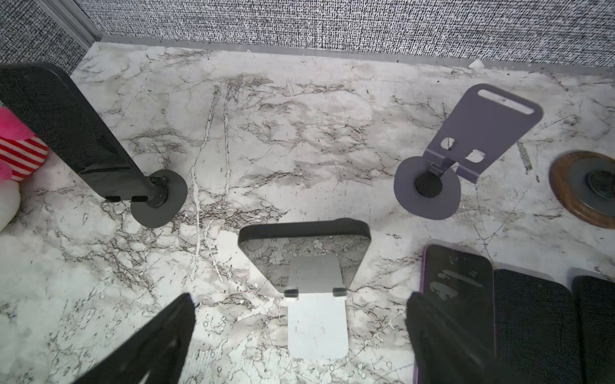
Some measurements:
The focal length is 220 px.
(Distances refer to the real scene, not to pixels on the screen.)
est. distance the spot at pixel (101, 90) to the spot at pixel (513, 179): 0.700 m
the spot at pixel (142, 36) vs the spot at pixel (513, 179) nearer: the spot at pixel (513, 179)
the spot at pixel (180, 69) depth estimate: 0.418 m
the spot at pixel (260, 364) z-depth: 0.237 m
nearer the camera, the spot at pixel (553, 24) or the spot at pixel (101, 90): the spot at pixel (553, 24)
